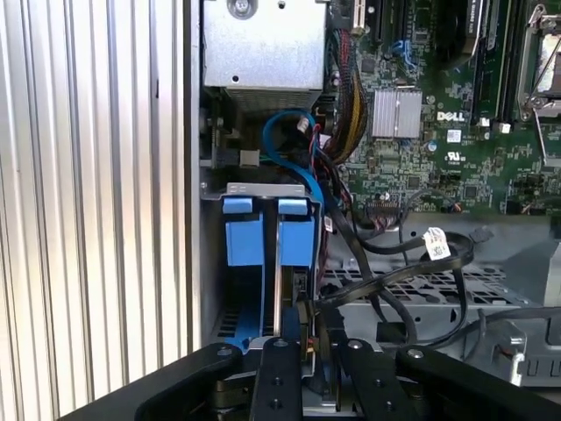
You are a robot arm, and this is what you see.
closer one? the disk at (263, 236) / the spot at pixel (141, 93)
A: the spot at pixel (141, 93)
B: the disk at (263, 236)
B
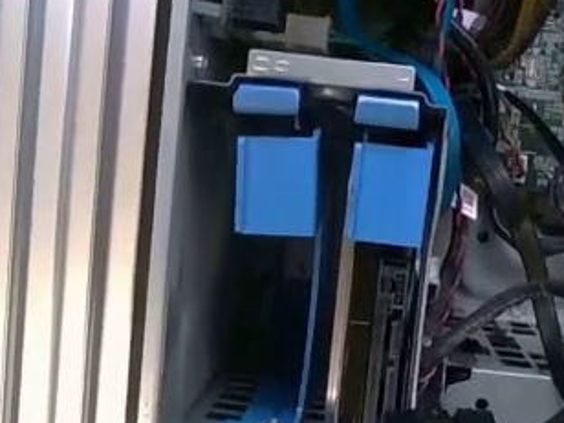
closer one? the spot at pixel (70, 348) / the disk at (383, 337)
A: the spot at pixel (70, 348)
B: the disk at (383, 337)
B
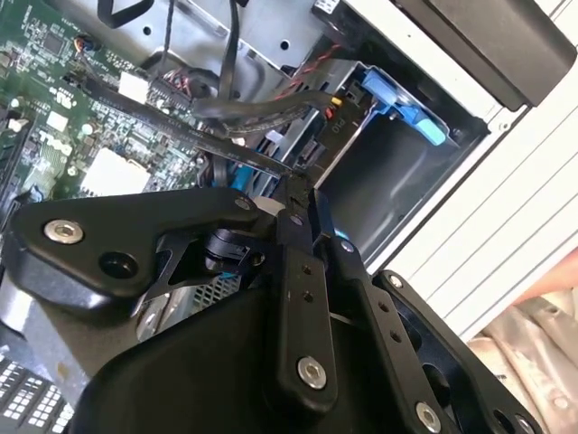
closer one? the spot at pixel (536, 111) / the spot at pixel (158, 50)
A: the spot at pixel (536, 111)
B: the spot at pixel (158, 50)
B
